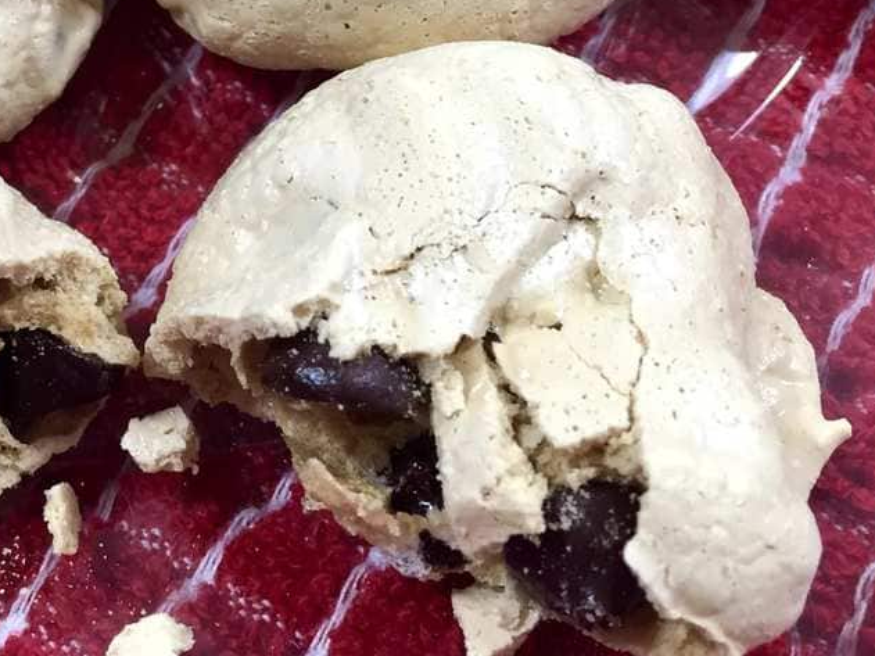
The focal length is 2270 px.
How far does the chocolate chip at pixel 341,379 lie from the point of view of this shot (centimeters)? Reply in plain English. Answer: It's 13.6 cm away.
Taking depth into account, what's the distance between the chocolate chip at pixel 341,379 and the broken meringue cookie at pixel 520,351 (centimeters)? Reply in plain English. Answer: It's about 1.1 cm.
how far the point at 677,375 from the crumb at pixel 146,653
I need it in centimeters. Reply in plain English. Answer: Roughly 3.9 cm.
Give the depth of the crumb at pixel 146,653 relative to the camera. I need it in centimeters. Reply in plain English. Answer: Approximately 14.6 cm.
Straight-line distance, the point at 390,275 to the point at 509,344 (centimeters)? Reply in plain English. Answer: 0.8 cm
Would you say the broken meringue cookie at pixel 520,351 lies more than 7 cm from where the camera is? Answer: yep
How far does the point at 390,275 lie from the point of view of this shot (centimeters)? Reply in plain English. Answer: The camera is 13.7 cm from the point at 390,275.
